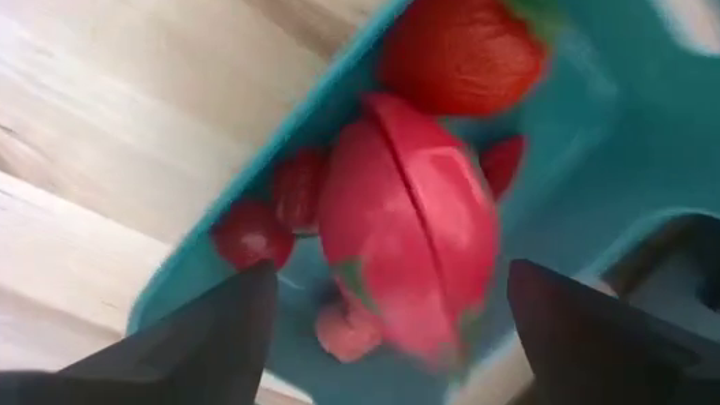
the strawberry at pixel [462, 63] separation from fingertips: 5.3 centimetres
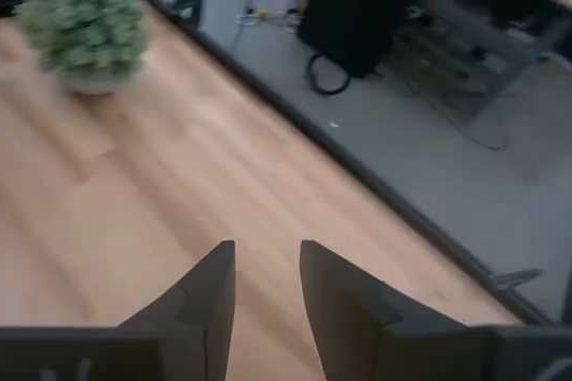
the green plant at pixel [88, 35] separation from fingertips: 37.6 centimetres
